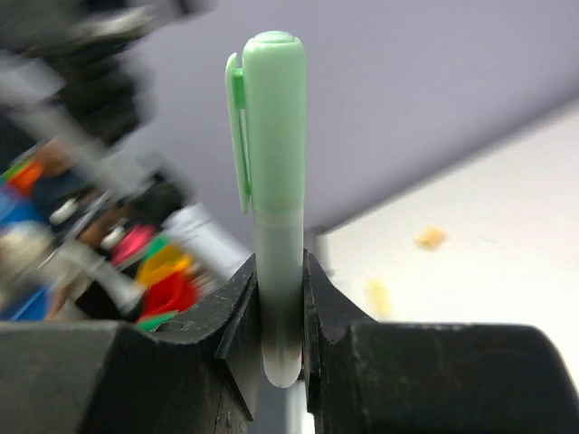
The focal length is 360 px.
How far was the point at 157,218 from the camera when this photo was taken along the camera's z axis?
557mm

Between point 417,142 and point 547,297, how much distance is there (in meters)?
0.420

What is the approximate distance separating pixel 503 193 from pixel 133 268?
134.5 cm

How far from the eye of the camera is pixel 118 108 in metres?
0.340

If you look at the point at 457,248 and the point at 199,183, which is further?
the point at 199,183

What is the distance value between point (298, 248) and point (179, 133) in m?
0.720

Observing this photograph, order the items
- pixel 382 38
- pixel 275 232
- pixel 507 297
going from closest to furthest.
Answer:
pixel 275 232 < pixel 507 297 < pixel 382 38

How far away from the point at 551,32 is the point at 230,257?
73.4 cm

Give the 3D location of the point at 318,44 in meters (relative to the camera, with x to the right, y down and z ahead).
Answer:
(0.042, -0.322, 0.667)

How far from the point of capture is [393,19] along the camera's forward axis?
2.128 feet

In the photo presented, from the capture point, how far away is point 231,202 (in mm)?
863

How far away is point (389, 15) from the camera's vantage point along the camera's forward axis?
2.117ft

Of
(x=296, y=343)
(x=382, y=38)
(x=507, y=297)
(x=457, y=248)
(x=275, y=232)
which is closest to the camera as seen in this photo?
(x=275, y=232)

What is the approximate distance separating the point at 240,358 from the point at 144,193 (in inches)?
20.46

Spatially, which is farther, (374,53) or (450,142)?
(450,142)

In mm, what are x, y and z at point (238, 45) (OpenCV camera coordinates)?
(-108, -315, 658)

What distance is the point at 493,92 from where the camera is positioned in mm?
734

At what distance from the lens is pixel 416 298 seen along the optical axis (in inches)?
23.65

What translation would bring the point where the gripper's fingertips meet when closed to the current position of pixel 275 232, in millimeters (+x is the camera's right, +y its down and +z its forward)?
(0, -14, -51)

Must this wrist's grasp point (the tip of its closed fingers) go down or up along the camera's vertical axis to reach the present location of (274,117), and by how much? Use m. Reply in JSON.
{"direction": "up", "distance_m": 0.041}

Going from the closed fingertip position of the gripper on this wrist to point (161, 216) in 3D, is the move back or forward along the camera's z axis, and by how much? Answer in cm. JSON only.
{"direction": "forward", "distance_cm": 41.0}

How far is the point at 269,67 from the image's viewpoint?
0.247 ft

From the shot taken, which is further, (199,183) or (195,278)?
(195,278)

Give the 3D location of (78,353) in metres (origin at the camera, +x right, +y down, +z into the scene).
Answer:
(-0.020, 0.013, 0.033)

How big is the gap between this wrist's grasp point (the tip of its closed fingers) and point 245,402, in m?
0.066

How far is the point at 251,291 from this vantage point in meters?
0.103

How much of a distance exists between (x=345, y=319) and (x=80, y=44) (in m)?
0.236
